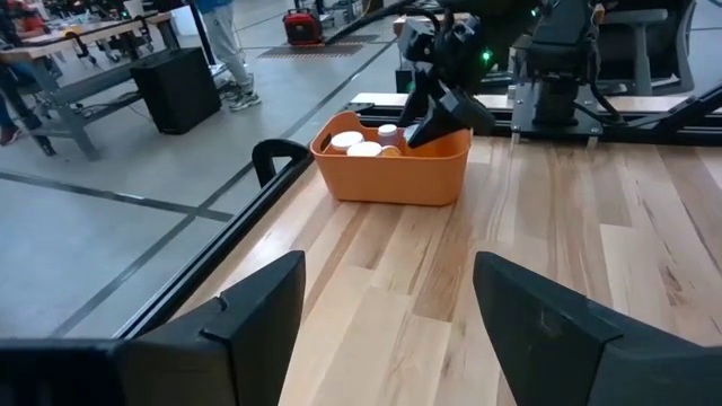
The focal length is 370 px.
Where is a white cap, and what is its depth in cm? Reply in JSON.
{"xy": [346, 139], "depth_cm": 49.6}
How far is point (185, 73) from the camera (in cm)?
291.0
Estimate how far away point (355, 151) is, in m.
0.471
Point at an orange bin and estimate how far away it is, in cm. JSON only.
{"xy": [417, 178], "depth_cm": 43.5}
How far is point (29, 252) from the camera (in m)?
1.959
